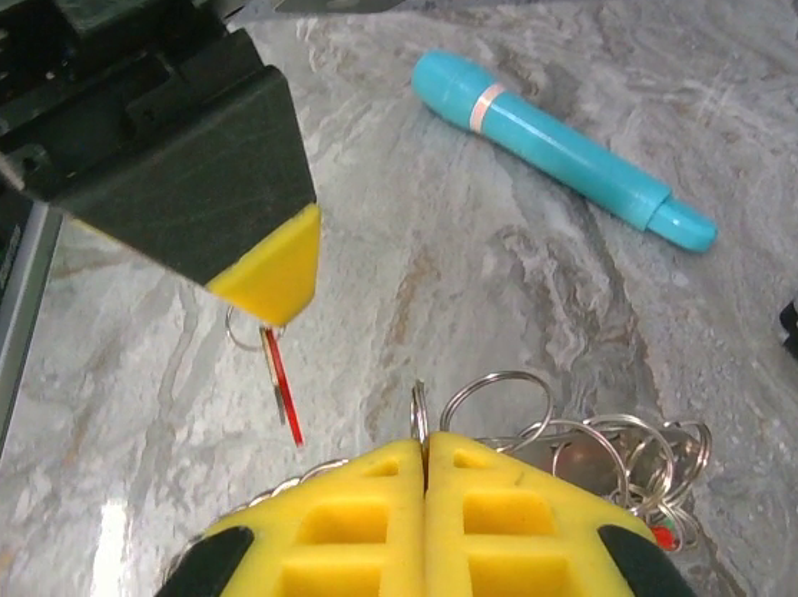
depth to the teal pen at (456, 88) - 396 millimeters
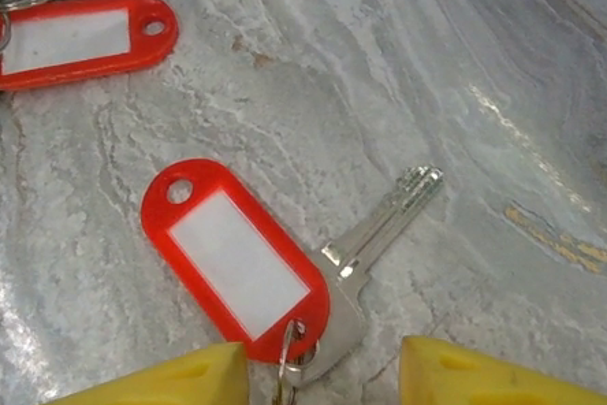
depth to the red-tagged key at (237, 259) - 108 millimeters
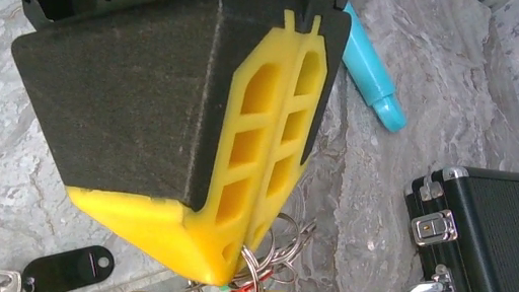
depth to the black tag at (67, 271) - 221 millimeters
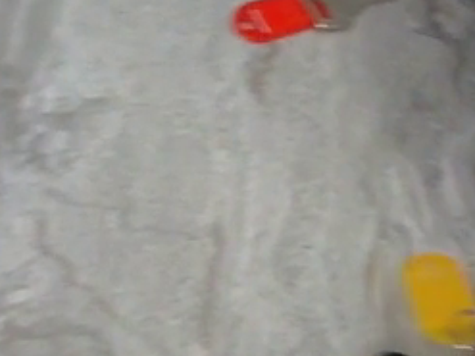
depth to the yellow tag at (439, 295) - 264 millimeters
